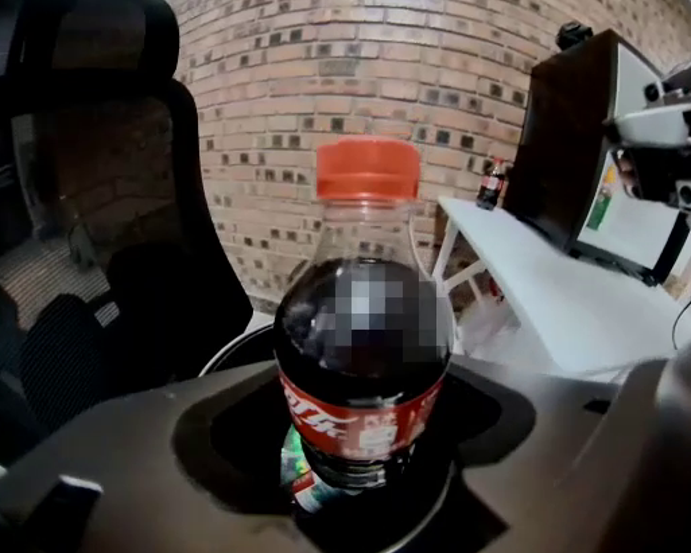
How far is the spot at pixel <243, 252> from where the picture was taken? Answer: 89.3 centimeters.
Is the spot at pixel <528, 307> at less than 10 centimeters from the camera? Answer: No.
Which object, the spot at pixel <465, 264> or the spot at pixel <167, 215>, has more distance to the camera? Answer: The spot at pixel <465, 264>.
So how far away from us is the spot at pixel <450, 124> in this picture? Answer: 45.2 centimeters.
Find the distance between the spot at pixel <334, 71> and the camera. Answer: 42.5 centimeters.
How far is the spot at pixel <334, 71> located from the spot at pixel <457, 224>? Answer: 56.2 centimeters.
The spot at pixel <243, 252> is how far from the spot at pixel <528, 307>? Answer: 100.1 centimeters.
